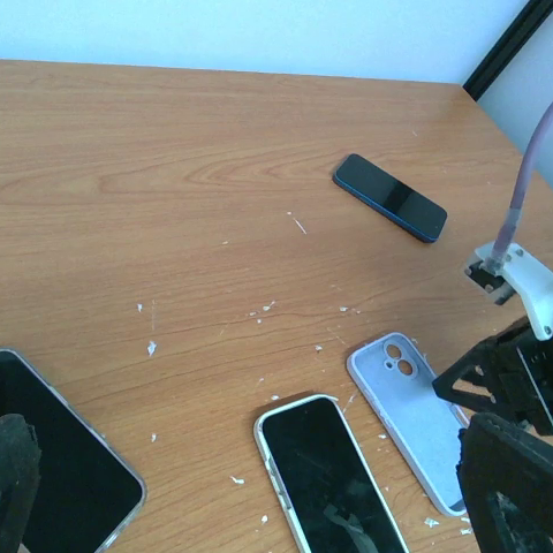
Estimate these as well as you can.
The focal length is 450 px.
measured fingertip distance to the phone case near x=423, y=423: 0.354 m
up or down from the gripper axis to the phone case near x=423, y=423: down
